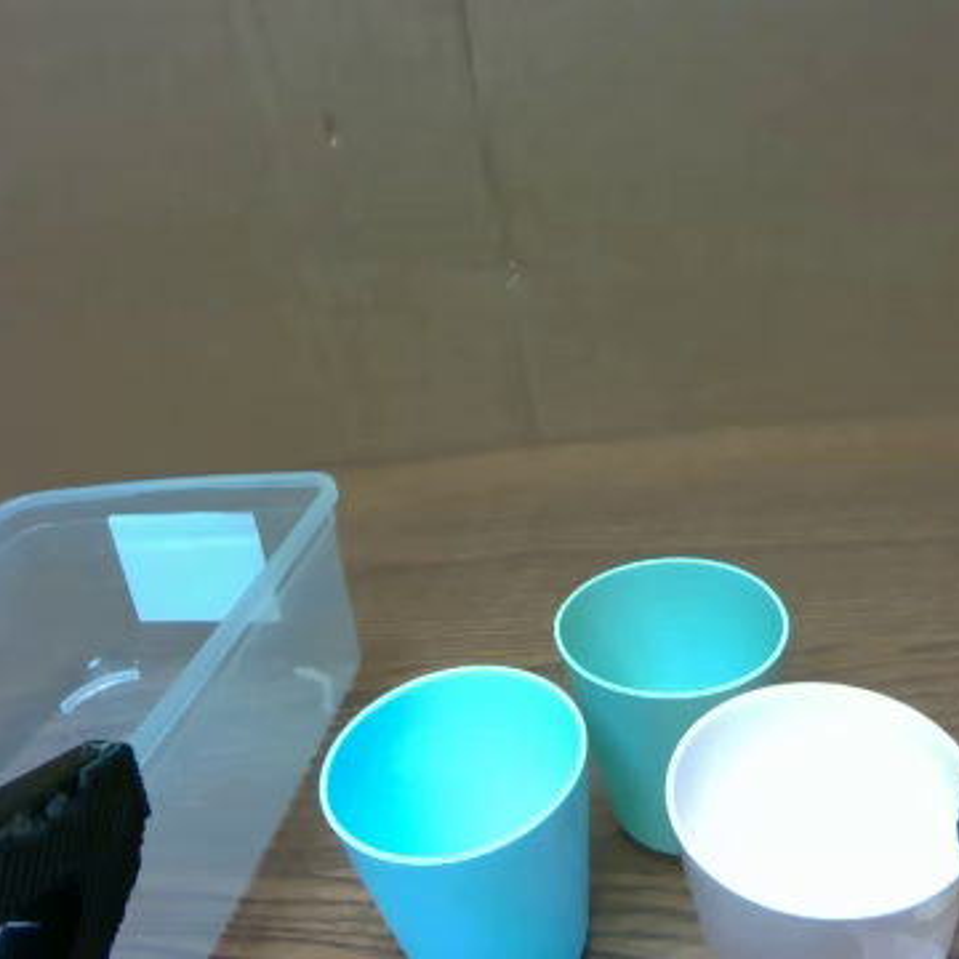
Q: Work out how far the gripper fingertips are from the cup at (x=675, y=624).
Options: 24 cm | 17 cm | 35 cm
A: 24 cm
